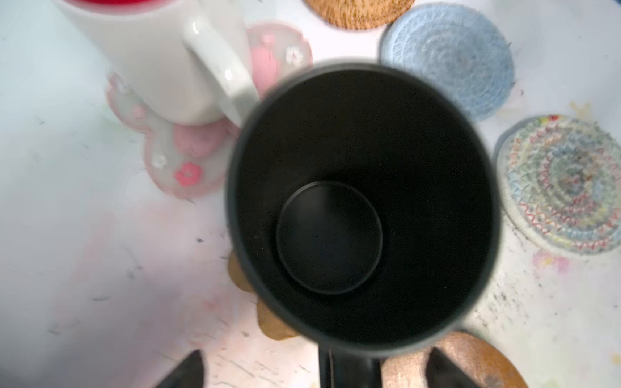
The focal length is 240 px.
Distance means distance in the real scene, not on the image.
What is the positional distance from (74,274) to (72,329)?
0.102ft

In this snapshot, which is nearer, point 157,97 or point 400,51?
point 157,97

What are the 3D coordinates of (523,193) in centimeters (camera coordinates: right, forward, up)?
(15.3, 17.3, 0.0)

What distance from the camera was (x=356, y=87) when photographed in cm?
8.2

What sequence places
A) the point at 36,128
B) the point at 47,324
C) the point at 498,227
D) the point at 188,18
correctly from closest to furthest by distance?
the point at 498,227 → the point at 188,18 → the point at 47,324 → the point at 36,128

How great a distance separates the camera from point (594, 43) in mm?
216

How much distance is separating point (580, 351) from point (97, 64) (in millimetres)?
387

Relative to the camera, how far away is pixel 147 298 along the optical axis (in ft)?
0.495

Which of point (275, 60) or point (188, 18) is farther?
point (275, 60)

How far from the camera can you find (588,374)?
0.149 metres

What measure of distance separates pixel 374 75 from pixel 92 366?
8.18 inches

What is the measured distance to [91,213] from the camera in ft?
0.533

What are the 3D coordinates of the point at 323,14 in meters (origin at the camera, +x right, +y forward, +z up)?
(0.010, 0.203, 0.132)

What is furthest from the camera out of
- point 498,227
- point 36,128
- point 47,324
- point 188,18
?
point 36,128

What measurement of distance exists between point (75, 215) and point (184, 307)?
0.093 m

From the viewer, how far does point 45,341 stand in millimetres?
142

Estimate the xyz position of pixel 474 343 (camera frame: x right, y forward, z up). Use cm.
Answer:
(10.3, 14.4, -8.8)

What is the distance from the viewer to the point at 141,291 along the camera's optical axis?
0.497 ft

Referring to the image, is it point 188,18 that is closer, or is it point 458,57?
point 188,18

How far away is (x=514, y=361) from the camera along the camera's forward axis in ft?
0.490

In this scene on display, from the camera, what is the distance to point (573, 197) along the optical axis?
6.80 inches

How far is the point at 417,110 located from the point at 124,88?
7.98 inches

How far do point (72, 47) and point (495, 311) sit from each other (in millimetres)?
349
